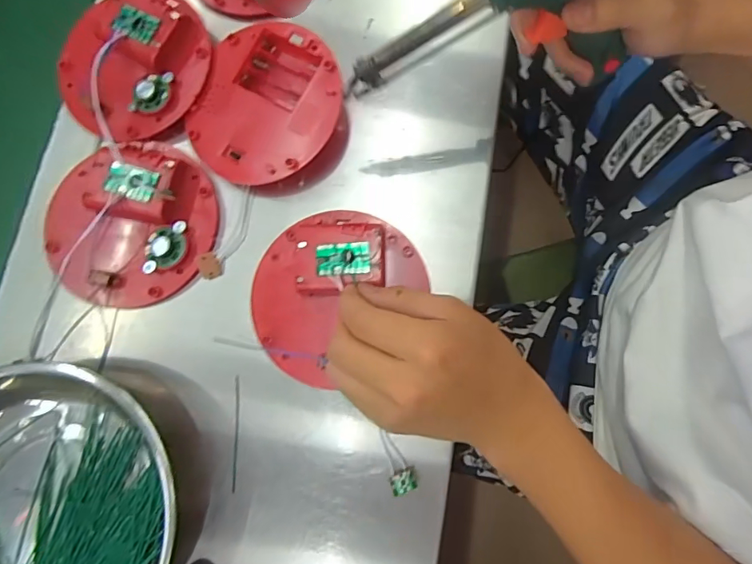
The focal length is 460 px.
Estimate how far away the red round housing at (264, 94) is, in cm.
34.1
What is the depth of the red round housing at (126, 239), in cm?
33.0
